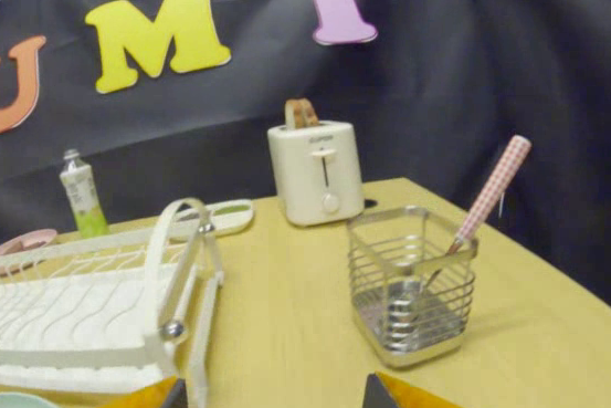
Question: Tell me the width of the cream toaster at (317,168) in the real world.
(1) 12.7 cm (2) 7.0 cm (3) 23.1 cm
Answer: 1

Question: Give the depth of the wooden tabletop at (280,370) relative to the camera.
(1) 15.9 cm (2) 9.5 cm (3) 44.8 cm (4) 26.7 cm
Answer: 4

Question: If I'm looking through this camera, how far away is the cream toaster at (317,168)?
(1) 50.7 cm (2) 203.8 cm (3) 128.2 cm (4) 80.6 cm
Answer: 1

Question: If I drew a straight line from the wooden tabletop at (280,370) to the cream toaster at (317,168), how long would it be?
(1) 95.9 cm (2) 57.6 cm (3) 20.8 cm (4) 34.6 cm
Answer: 4

